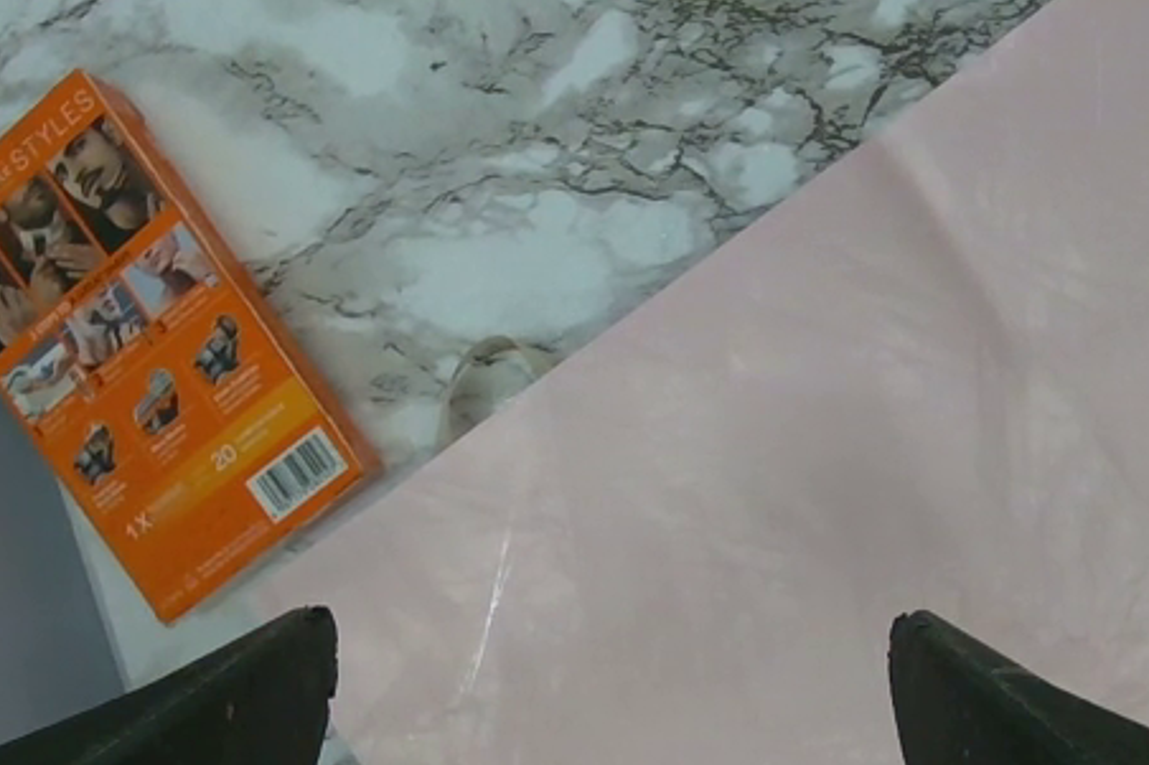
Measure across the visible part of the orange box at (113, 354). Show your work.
Real size ≈ 10.0 cm
Edge pixels: (22, 419), (240, 265)
Size in pixels = √((240 − 22)² + (419 − 265)²) = 267 px
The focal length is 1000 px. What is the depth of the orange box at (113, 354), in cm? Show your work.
Depth = focal length × real size ÷ size in pixels = 1000 × 10.0 ÷ 267 = 37.5 cm
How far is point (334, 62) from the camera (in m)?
0.36
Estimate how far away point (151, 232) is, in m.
0.35
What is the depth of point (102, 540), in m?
0.36
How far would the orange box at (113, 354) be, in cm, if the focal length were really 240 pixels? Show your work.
Depth = focal length × real size ÷ size in pixels = 240 × 10.0 ÷ 267 = 9.0 cm
